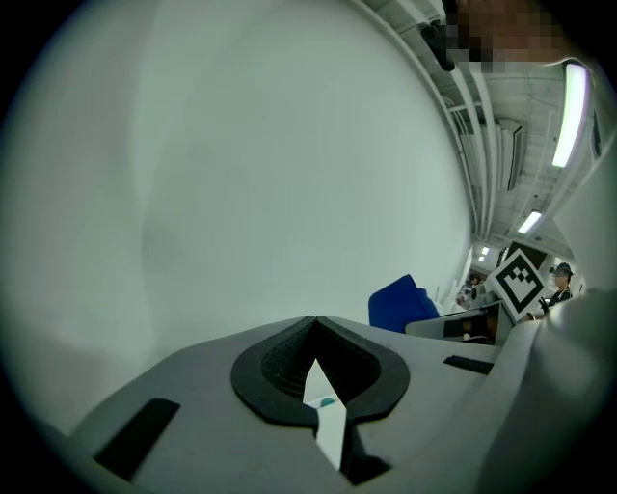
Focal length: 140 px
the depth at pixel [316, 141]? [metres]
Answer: 0.486
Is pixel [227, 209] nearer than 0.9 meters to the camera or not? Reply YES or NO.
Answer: YES.
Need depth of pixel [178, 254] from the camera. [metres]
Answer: 0.377
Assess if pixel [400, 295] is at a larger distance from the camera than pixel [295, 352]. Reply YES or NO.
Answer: YES.
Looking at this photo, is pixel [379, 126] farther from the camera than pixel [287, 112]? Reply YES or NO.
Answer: YES.
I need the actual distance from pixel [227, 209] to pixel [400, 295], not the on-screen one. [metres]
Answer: 0.502
